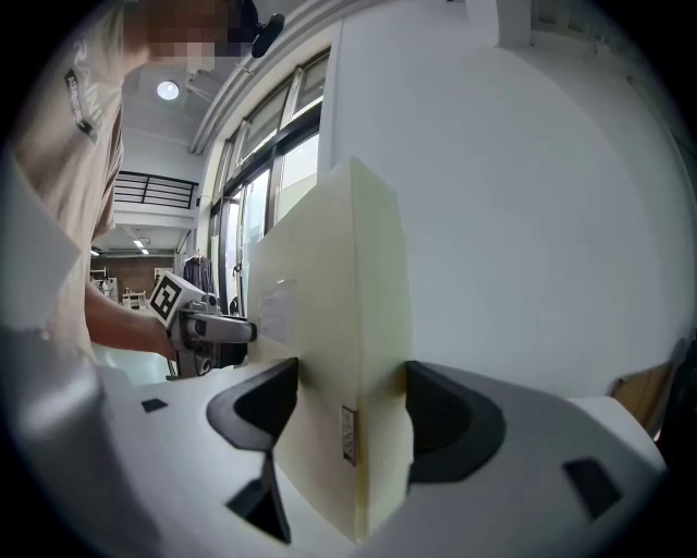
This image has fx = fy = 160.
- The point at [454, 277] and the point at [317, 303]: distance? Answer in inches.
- The distance is about 21.8 in.
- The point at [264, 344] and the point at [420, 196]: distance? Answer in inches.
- The distance is about 25.7 in.
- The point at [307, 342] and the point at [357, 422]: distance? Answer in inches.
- The distance is about 2.0 in.
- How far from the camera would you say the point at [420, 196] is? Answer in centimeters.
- About 55.0 cm.
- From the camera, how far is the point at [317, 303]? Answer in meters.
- It's about 0.091 m away.
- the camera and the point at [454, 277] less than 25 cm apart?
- No
